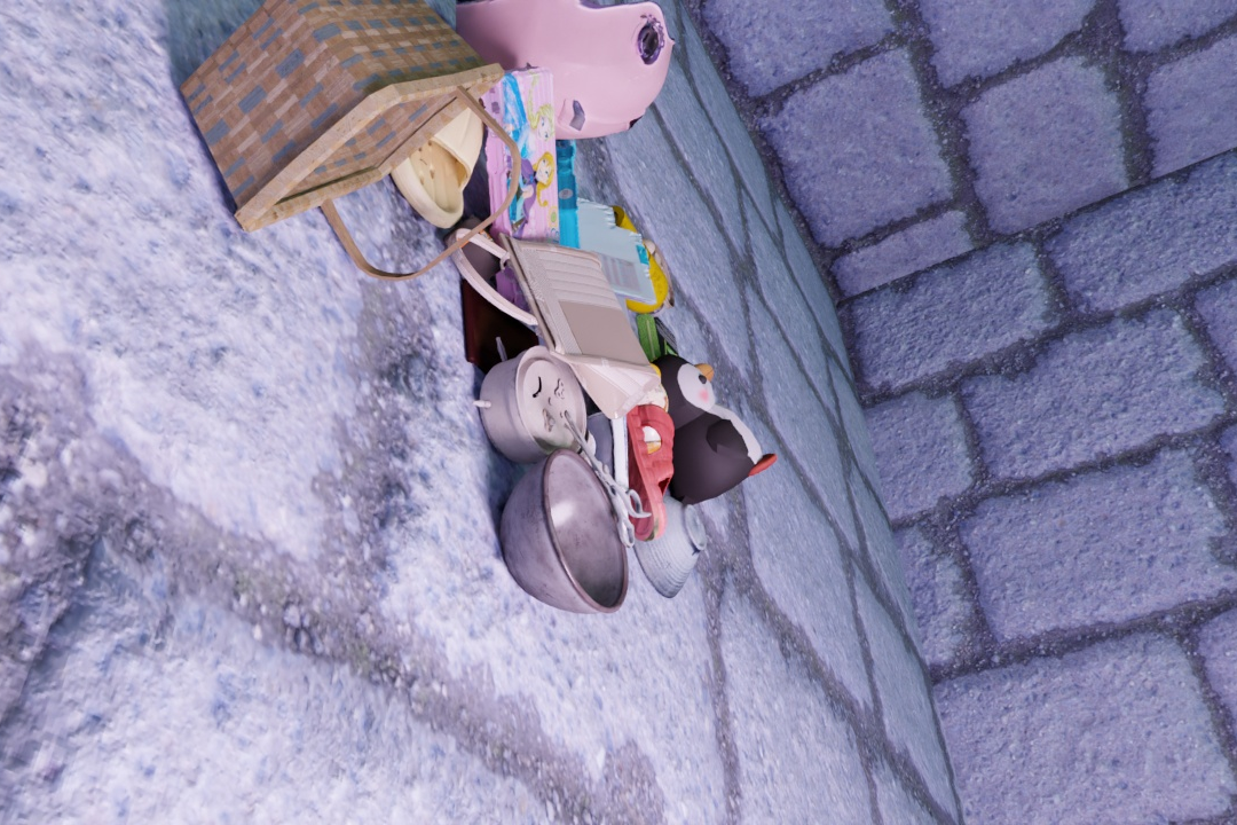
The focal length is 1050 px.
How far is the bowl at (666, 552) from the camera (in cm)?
120.1
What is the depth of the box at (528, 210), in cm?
105.2
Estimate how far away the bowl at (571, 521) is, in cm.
89.8
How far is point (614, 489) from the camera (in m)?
0.939
